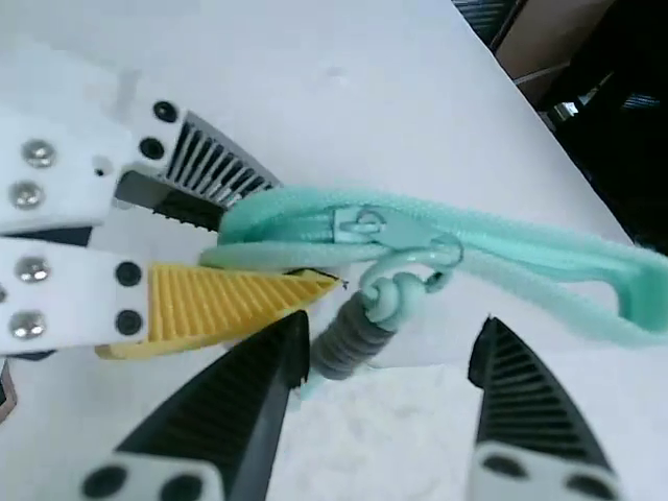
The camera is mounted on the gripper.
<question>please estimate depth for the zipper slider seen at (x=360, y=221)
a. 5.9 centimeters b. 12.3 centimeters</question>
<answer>b</answer>
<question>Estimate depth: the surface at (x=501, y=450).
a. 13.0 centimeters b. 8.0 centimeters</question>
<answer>b</answer>
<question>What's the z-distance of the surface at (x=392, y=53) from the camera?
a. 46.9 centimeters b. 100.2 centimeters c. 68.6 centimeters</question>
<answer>a</answer>
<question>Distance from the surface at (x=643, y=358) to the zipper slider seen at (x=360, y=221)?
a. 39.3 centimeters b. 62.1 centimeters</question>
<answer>a</answer>
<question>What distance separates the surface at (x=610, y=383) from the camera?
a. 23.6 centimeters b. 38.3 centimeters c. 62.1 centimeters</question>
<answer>b</answer>
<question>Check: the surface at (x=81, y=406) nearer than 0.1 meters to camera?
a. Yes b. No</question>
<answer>b</answer>
